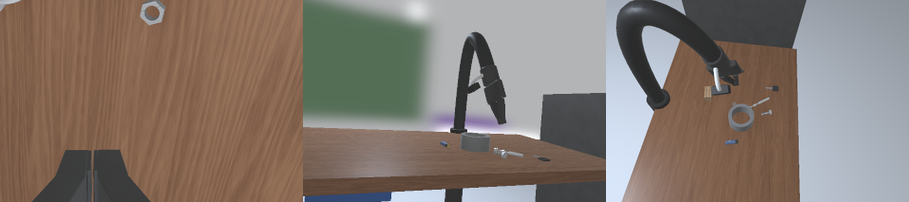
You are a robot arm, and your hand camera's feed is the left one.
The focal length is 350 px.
**Point the gripper at the nut: going by the camera picture, up or down?**
up

**Do you need to move left to be aligned with the nut?**
nope

**I need the approach-axis distance from the fingertips to the nut. I need it in centimetres. A rough figure will do.**
7 centimetres

